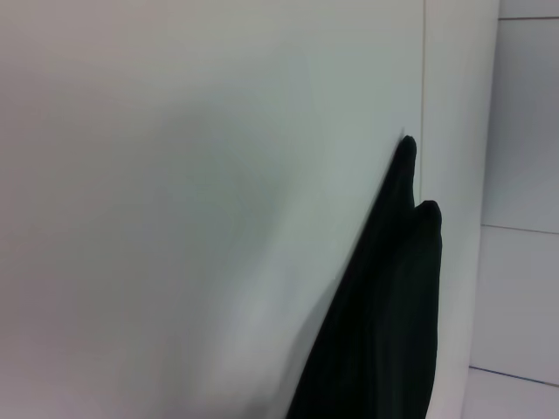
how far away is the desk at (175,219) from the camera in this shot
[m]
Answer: About 0.127 m
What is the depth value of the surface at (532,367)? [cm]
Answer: About 117.1 cm
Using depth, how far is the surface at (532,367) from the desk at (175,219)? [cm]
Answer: About 124.4 cm
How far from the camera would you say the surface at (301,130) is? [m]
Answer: About 0.189 m
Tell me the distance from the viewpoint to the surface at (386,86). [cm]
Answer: About 28.6 cm
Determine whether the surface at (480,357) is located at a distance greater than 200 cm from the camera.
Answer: Nope
